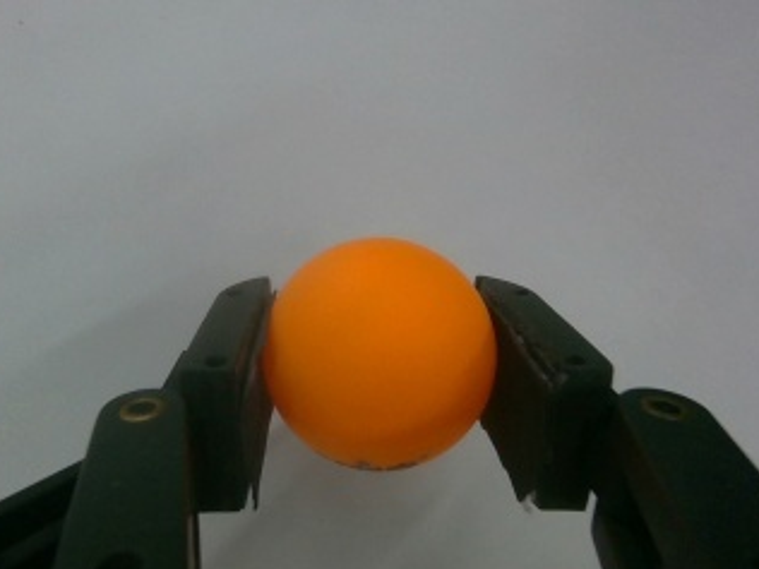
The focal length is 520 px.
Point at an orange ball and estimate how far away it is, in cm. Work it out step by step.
Location: (380, 342)
Opposite edges: (277, 404), (481, 302)
Apparent size = sqrt((481 - 277)^2 + (404 - 302)^2) = 228 px
Physical size: about 3.3 cm
Distance from the camera = focal length * physical size / apparent size = 520 * 3.3 / 228 = 7.5 cm
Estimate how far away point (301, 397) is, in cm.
7.2
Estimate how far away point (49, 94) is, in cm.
18.2
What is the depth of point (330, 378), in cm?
7.0
